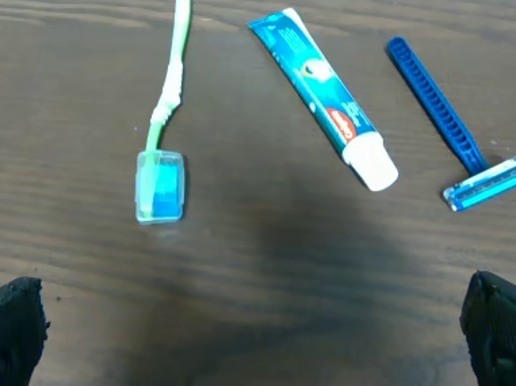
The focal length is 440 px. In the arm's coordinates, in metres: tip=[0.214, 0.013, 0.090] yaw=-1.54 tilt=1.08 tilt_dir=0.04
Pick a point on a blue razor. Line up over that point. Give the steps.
Blue razor: pixel (495, 180)
Spot straight below the gripper: (242, 373)
Gap right in the picture ~ 0.123 m
Gap up in the picture ~ 0.083 m
Picture right, in the arm's axes = (cos(yaw), sin(yaw)) = (cos(-1.54), sin(-1.54)) = (0.031, -1.000)
Picture up, in the arm's axes = (-sin(yaw), cos(yaw)) = (1.000, 0.031)
Move = gap right * picture right + gap up * picture up = 0.123 * (0.031, -1.000) + 0.083 * (1.000, 0.031) = (0.087, -0.120) m
New position = tip + move = (0.214, 0.013) + (0.087, -0.120) = (0.301, -0.107) m
Distance to move = sqrt(0.087**2 + (-0.120)**2) = 0.148 m
Lined up to begin with (within 0.02 m)? 0.148 >= 0.02, so no
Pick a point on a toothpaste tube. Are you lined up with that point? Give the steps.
Toothpaste tube: pixel (278, 29)
Spot straight below the gripper: (242, 373)
Gap right in the picture ~ 0.020 m
Gap up in the picture ~ 0.188 m
Picture right, in the arm's axes = (cos(yaw), sin(yaw)) = (cos(-1.54), sin(-1.54)) = (0.031, -1.000)
Picture up, in the arm's axes = (-sin(yaw), cos(yaw)) = (1.000, 0.031)
Move = gap right * picture right + gap up * picture up = 0.020 * (0.031, -1.000) + 0.188 * (1.000, 0.031) = (0.189, -0.014) m
New position = tip + move = (0.214, 0.013) + (0.189, -0.014) = (0.403, -0.001) m
Distance to move = sqrt(0.189**2 + (-0.014)**2) = 0.190 m
Lined up (within 0.02 m)? 0.190 >= 0.02, so no
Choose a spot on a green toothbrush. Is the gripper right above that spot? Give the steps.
Green toothbrush: pixel (161, 163)
Spot straight below the gripper: (242, 373)
Gap right in the picture ~ -0.040 m
Gap up in the picture ~ 0.090 m
Picture right, in the arm's axes = (cos(yaw), sin(yaw)) = (cos(-1.54), sin(-1.54)) = (0.031, -1.000)
Picture up, in the arm's axes = (-sin(yaw), cos(yaw)) = (1.000, 0.031)
Move = gap right * picture right + gap up * picture up = -0.040 * (0.031, -1.000) + 0.090 * (1.000, 0.031) = (0.089, 0.043) m
New position = tip + move = (0.214, 0.013) + (0.089, 0.043) = (0.303, 0.056) m
Distance to move = sqrt(0.089**2 + 0.043**2) = 0.099 m
Lined up (within 0.02 m)? 0.099 >= 0.02, so no
